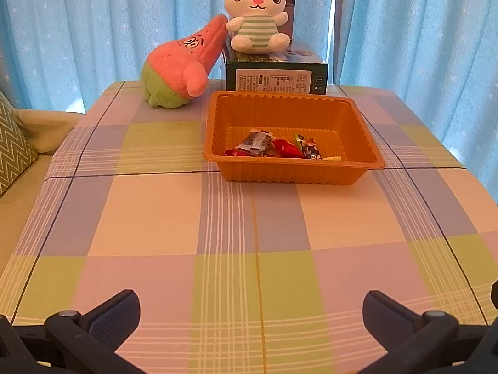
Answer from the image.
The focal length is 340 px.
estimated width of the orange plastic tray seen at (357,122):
0.273 meters
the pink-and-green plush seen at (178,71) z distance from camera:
0.658 meters
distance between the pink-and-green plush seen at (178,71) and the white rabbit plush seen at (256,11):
0.201 meters
